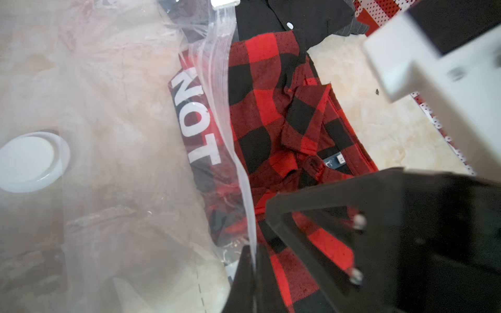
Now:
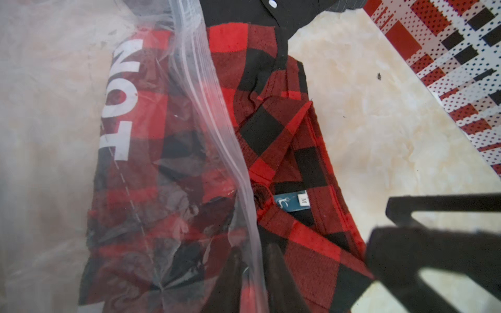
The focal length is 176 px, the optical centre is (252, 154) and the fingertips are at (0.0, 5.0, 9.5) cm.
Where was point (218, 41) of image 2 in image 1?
[254, 52]
